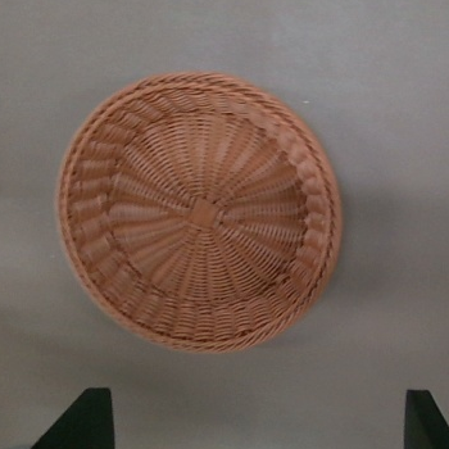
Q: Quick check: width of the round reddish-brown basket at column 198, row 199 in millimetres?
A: 287
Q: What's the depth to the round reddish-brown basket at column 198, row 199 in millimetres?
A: 542
